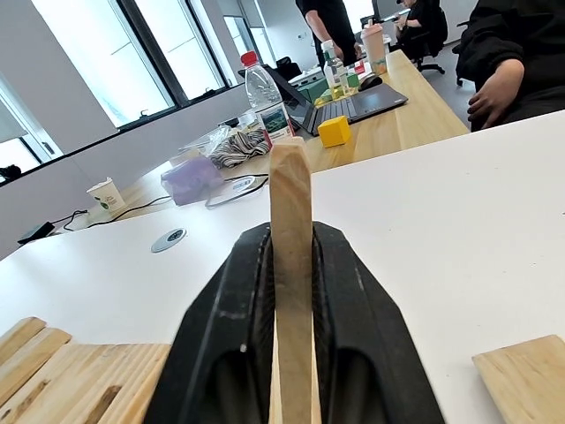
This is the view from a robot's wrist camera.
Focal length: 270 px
The surface at x=113, y=207 sits 83.0 cm from the camera.
Between the surface at x=518, y=124 and the surface at x=187, y=240, the greater distance from the camera belongs to the surface at x=187, y=240.
Seen from the camera, of the surface at x=25, y=331 and the surface at x=498, y=297 the further one is the surface at x=25, y=331.
The surface at x=354, y=199 has a depth from the camera of 32.4 cm.
The surface at x=362, y=217 lies at roughly 28.6 cm from the camera.
